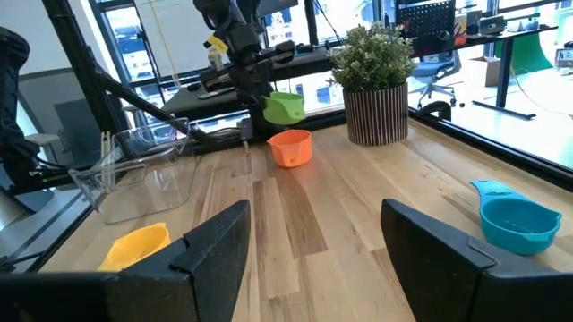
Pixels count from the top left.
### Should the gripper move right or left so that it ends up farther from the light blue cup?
left

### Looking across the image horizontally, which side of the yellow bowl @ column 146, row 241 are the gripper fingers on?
right

